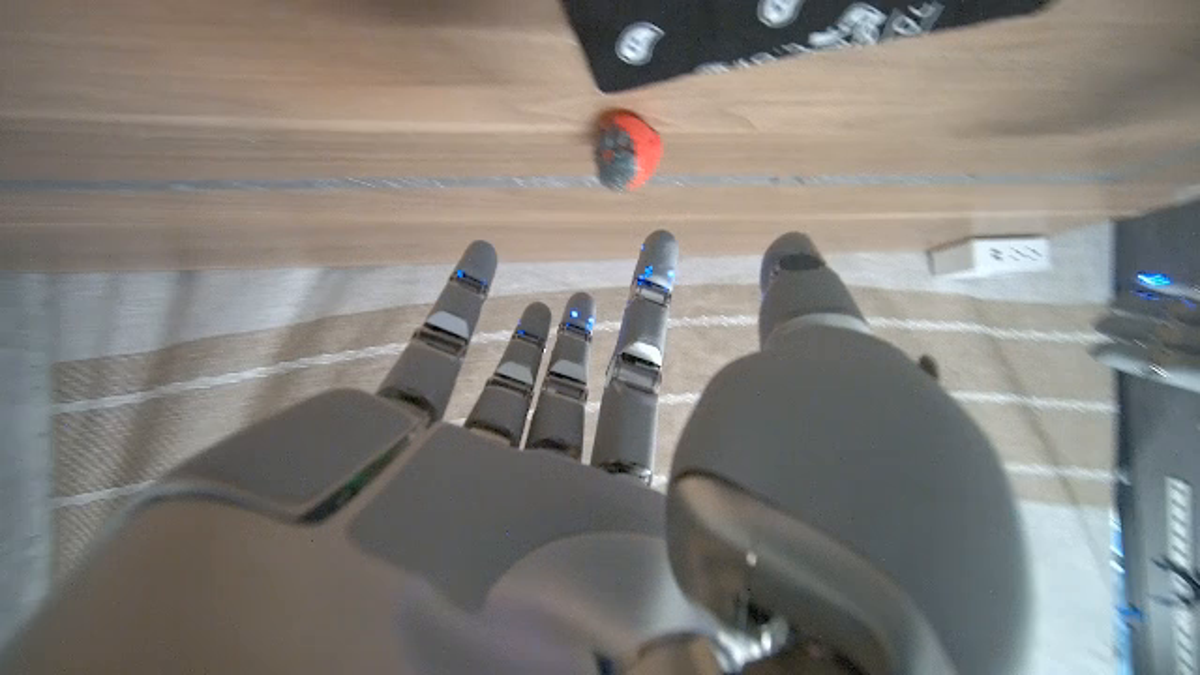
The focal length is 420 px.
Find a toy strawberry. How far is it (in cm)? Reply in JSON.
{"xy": [629, 149], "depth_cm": 25.7}
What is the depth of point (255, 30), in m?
0.185
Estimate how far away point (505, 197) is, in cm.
38.0
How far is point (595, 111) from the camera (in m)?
0.261
